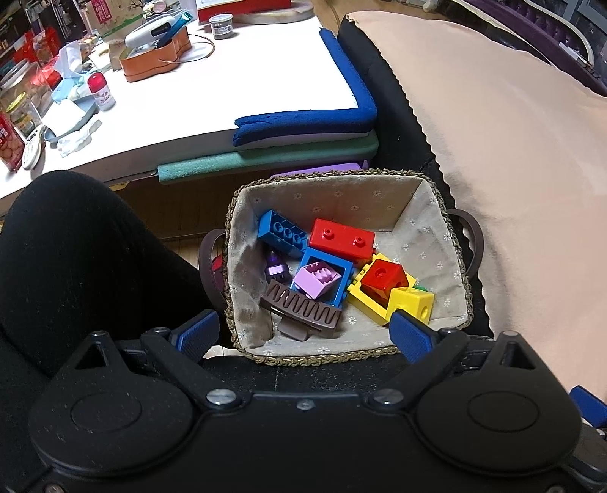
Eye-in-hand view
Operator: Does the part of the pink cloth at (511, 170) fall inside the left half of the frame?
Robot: no
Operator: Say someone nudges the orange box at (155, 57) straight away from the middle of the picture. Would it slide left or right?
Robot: left
